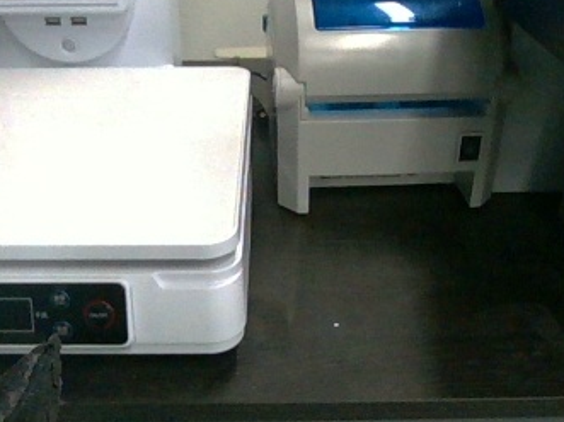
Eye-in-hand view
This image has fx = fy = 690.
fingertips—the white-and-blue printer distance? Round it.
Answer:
Around 17 in
